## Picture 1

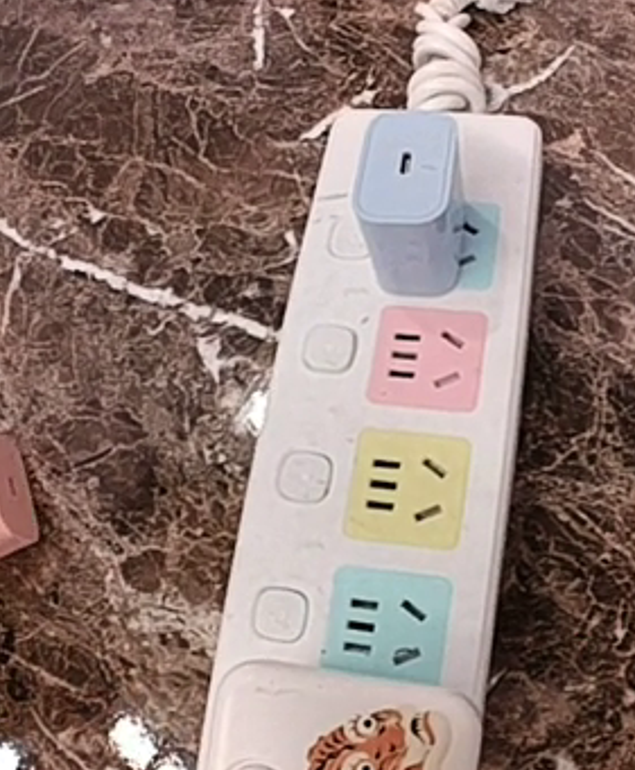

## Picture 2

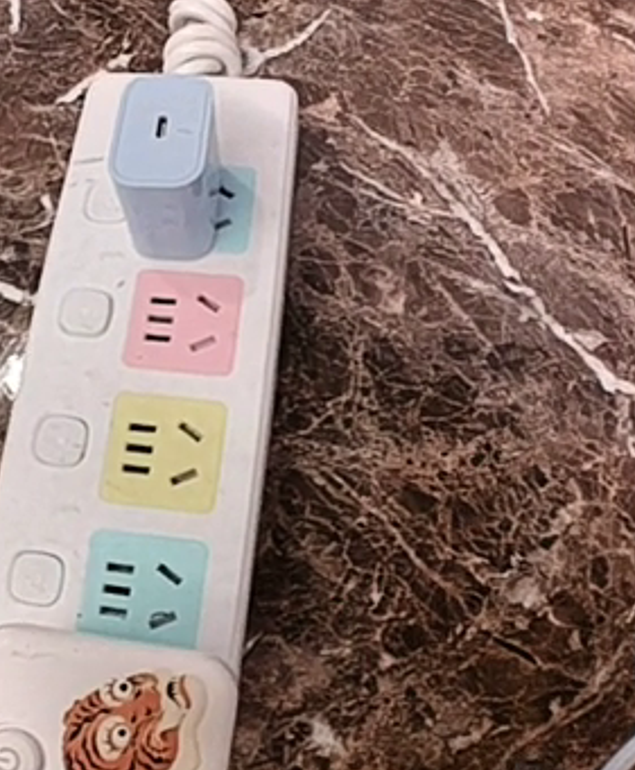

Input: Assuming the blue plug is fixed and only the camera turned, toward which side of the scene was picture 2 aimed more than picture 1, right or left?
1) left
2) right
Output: 2
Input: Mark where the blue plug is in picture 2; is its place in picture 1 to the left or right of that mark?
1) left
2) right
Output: 2
